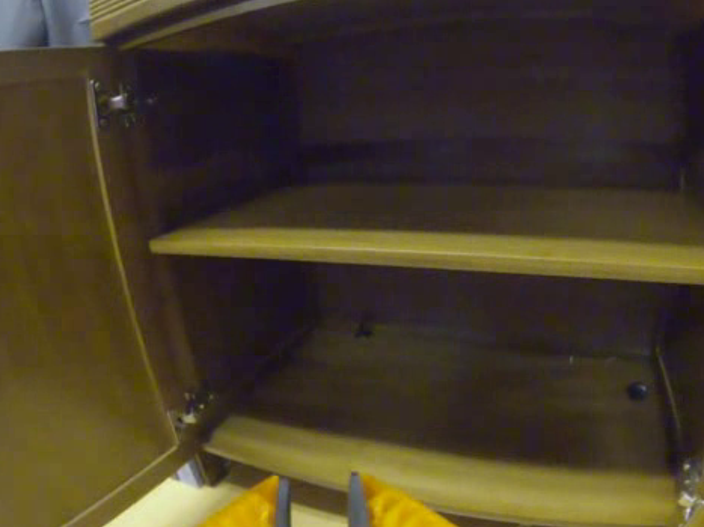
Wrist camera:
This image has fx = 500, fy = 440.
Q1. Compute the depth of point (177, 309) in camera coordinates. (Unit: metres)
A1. Around 0.434 m.

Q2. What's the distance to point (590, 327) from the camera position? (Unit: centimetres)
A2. Around 59.0 cm.

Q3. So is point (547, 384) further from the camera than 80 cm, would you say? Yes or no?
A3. No.

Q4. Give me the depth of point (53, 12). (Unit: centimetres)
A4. Around 56.8 cm.

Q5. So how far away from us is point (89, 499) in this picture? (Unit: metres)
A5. Around 0.331 m.

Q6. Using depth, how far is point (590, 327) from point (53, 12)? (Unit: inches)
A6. Around 38.0 in.

